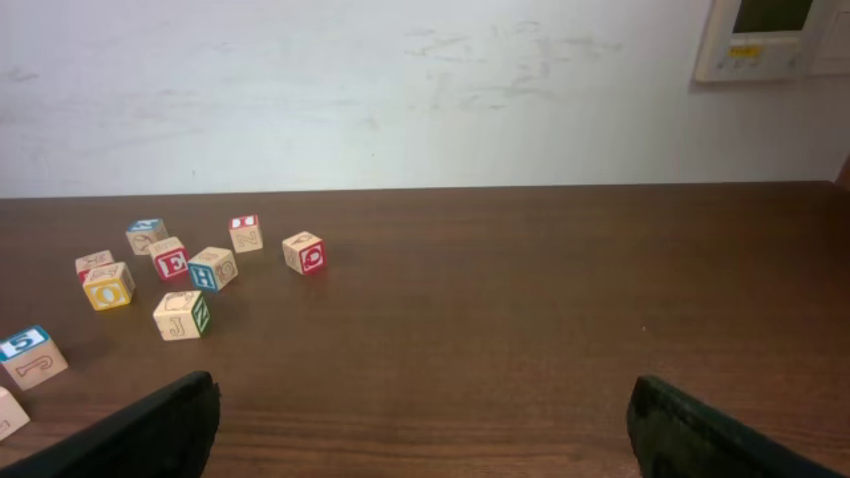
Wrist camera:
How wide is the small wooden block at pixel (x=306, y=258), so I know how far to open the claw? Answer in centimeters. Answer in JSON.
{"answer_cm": 4.2}
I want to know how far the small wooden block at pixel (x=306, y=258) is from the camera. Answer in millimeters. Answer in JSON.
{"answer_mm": 438}
